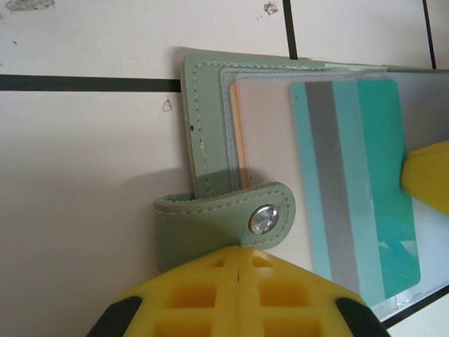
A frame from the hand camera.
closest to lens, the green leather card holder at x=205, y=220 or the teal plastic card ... The green leather card holder
